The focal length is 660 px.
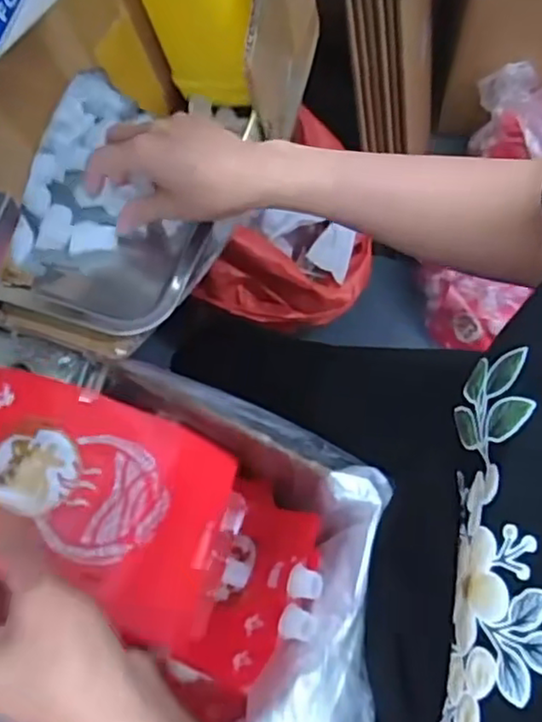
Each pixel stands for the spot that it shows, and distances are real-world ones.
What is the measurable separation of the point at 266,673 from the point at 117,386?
0.254 meters

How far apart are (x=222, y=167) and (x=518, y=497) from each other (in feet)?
0.900

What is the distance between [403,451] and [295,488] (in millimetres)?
109

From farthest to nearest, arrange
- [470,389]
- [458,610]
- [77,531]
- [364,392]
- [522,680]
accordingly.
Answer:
[364,392], [77,531], [470,389], [458,610], [522,680]

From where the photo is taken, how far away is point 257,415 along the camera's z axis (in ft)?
1.894

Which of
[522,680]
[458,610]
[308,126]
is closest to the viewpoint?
[522,680]

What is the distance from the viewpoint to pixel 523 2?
1.159 metres

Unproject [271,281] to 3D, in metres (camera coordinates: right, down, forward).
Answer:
(0.002, -0.129, 1.023)

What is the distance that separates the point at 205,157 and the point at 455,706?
0.332m

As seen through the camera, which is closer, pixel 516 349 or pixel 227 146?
pixel 516 349

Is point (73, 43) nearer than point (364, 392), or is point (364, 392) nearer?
point (73, 43)

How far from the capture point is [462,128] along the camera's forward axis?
4.697 feet

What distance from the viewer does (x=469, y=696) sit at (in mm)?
259

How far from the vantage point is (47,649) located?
0.301m

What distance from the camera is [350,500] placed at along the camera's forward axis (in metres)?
0.550

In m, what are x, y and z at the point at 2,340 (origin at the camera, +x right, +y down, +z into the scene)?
(-0.189, -0.018, 0.478)

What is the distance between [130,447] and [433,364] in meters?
0.344

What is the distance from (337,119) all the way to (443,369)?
2.876 feet

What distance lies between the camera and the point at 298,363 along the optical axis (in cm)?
66.8

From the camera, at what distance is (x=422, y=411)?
645mm

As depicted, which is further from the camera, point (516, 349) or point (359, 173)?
point (359, 173)

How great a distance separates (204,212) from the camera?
0.450 meters

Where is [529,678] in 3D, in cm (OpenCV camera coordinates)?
(9.1, 10.9, 24.3)
